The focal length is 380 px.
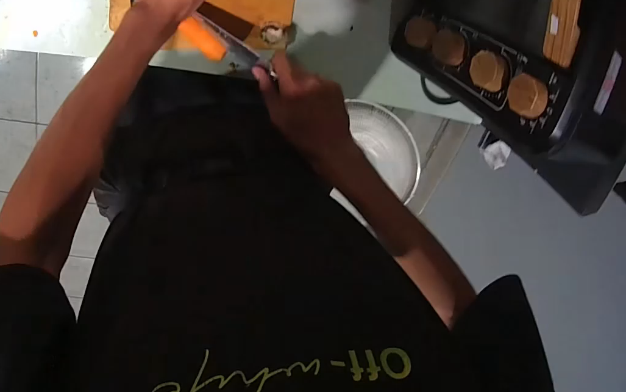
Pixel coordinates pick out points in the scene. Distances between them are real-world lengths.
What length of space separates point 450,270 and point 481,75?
212 millimetres

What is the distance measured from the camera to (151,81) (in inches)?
20.97

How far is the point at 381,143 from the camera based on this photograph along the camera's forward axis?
4.769 ft

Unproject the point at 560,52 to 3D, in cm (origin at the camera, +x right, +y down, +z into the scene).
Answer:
(25.5, -11.9, 29.1)

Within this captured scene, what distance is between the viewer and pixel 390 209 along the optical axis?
409mm

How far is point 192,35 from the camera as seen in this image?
389 millimetres

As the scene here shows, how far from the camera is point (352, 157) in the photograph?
0.403 metres

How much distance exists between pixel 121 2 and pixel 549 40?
0.470 meters

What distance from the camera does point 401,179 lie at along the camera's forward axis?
1.409 m

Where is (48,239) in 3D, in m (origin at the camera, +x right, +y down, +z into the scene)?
(-0.182, 0.038, 0.216)

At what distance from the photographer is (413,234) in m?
0.409

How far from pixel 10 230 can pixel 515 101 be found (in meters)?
0.459

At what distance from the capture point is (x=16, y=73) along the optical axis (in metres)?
1.033

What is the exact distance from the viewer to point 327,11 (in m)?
0.471

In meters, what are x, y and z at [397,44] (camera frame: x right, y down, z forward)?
(0.138, -0.220, 0.528)

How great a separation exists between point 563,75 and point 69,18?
0.558m

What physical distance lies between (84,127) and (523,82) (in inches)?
15.88
